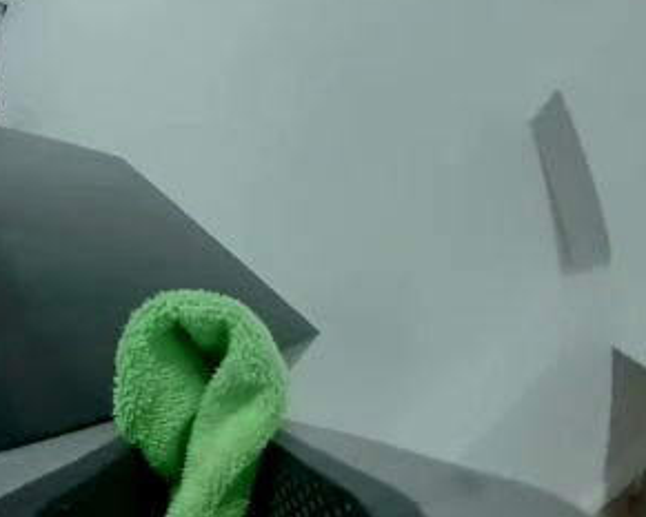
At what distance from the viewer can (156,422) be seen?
73 mm

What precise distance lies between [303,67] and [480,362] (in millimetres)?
616

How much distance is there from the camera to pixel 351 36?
1.959 ft

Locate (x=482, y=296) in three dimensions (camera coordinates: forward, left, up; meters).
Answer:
(0.557, -0.260, -0.059)

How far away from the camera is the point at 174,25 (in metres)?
0.700

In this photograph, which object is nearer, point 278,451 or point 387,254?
point 278,451

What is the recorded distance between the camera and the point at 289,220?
2.102 feet

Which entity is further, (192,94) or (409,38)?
(192,94)

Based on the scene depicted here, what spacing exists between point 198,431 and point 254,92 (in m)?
0.704

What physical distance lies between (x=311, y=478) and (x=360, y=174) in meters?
0.574

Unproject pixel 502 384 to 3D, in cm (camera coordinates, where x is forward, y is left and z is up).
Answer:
(53.3, -29.8, -19.7)

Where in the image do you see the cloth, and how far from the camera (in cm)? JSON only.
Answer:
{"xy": [196, 447], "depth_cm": 7.3}

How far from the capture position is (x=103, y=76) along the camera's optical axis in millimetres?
770

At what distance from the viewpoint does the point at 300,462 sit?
0.073 metres

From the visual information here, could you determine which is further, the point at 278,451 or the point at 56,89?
the point at 56,89

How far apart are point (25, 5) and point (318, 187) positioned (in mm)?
1710

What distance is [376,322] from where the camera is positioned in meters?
0.598

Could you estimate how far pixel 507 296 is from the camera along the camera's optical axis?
54.7 cm
